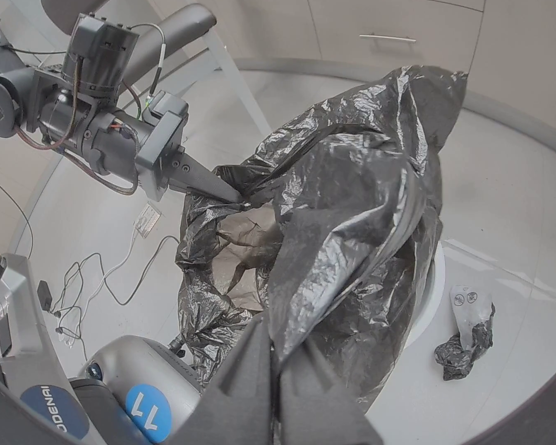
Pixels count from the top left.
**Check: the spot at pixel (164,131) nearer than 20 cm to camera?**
yes

